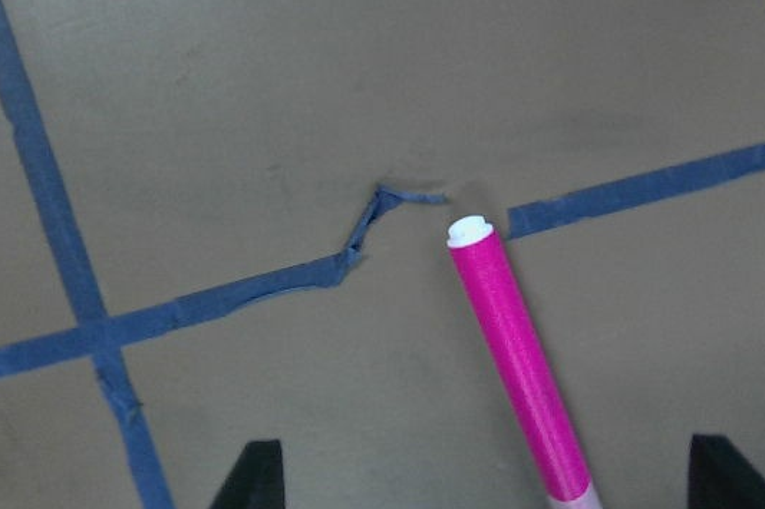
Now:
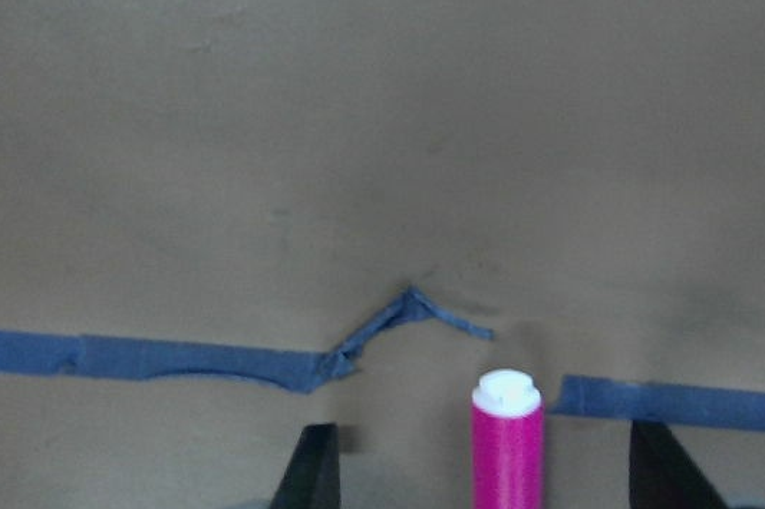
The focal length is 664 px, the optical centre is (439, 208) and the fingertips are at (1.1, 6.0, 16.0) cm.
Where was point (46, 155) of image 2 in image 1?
[107, 186]
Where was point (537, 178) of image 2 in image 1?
[434, 82]
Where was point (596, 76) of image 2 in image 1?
[445, 0]
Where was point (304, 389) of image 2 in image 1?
[335, 282]
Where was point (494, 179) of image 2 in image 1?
[405, 94]
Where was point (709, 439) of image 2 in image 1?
[629, 217]
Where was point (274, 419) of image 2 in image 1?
[323, 310]
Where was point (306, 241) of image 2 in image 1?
[297, 182]
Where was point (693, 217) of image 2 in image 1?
[552, 69]
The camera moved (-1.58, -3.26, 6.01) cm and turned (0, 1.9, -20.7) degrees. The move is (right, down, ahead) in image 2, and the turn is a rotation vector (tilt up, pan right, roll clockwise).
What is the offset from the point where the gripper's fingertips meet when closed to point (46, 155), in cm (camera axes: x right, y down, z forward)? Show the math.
Match in image 1: (107, 186)
Lens distortion: small
With the camera's turn undone = (107, 186) rotated by (0, -1.9, 20.7) degrees = (109, 64)
Disparity in y = 64 - 155 = -91 px
Pixels from centre = 64 - 208 = -144 px
Depth = (focal length · move down - pixels from centre · move ahead) / disparity = (664 · (-3.26) - (-144) · 6.01) / (-91) = (-2164.64 - (-865.44)) / (-91) = -1299.2 / (-91) = 14.3 cm
Right of the camera = (x - centre x) · depth / focal length = (46 - 439) · 14.3 / 664 = -8.5 cm
Down from the camera = (y - centre y) · depth / focal length = (155 - 208) · 14.3 / 664 = -1.1 cm
From the fingertips = (right, down, depth) - fingertips = (-8.5, -1.1, 14.3) - (1.1, 6.0, 16.0) = (-9.6, -7.1, -1.7) cm
Is that point where the fingertips would close? no
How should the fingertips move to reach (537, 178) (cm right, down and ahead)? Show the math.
Match in image 1: (434, 82)
Lens distortion: small
With the camera's turn undone = (434, 82) rotated by (0, -1.9, 20.7) degrees = (457, 84)
Disparity in y = 84 - 178 = -94 px
Pixels from centre = 84 - 208 = -124 px
Depth = (focal length · move down - pixels from centre · move ahead) / disparity = (664 · (-3.26) - (-124) · 6.01) / (-94) = (-2164.64 - (-745.24)) / (-94) = -1419.4 / (-94) = 15.1 cm
Right of the camera = (x - centre x) · depth / focal length = (537 - 439) · 15.1 / 664 = 2.2 cm
Down from the camera = (y - centre y) · depth / focal length = (178 - 208) · 15.1 / 664 = -0.7 cm
From the fingertips = (right, down, depth) - fingertips = (2.2, -0.7, 15.1) - (1.1, 6.0, 16.0) = (1.1, -6.7, -0.9) cm
Is that point where the fingertips would close? no
